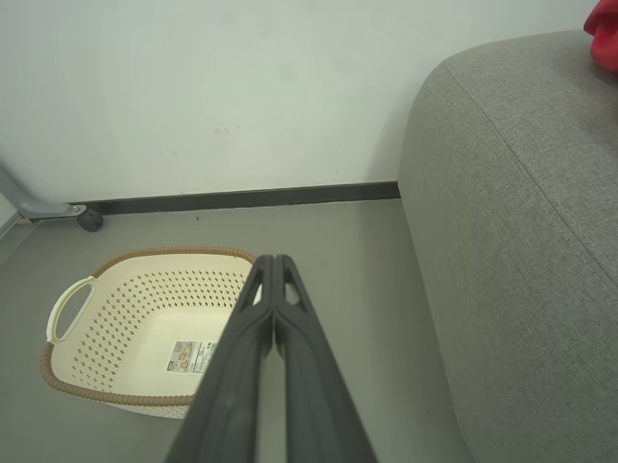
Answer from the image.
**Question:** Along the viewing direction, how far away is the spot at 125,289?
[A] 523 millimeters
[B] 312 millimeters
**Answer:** [A]

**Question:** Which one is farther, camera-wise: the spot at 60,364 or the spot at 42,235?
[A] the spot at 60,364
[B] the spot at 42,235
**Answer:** [B]

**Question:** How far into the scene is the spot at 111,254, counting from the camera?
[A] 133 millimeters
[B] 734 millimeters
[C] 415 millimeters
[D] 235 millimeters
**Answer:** [B]

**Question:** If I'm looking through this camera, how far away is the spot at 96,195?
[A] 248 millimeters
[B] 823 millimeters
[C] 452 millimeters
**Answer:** [B]

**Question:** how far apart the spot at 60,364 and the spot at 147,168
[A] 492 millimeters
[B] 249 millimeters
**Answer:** [A]

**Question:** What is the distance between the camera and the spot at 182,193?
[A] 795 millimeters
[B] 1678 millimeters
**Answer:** [A]

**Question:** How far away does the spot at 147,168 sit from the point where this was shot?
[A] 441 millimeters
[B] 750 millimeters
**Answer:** [B]

